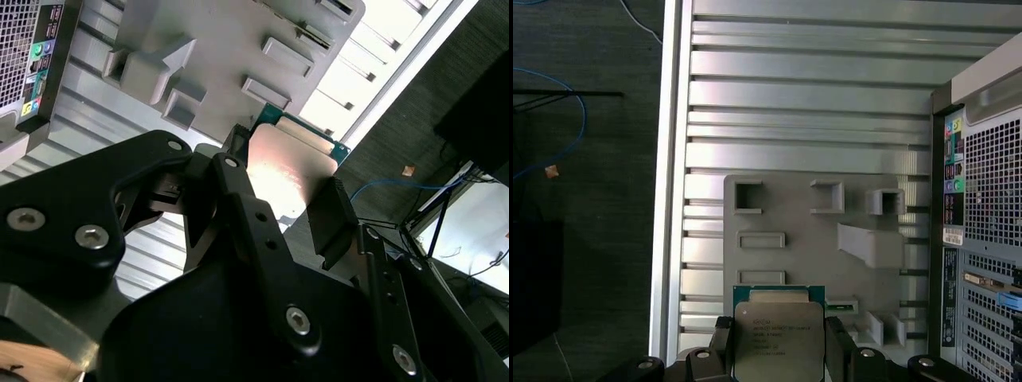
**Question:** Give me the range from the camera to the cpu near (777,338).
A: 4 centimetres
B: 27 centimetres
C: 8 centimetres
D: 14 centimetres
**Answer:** D: 14 centimetres

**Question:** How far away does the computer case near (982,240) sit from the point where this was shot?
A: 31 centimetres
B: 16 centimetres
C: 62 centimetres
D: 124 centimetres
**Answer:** A: 31 centimetres

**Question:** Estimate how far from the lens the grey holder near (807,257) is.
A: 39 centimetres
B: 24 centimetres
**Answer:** A: 39 centimetres

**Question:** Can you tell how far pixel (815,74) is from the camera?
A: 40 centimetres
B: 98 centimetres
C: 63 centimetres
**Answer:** A: 40 centimetres

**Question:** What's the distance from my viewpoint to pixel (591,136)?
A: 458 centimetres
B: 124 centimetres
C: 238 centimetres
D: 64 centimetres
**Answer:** B: 124 centimetres

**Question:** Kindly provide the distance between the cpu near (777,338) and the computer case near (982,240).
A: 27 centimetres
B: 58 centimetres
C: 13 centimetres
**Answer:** A: 27 centimetres

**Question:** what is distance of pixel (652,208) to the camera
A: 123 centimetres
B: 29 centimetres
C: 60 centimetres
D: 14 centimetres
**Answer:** A: 123 centimetres

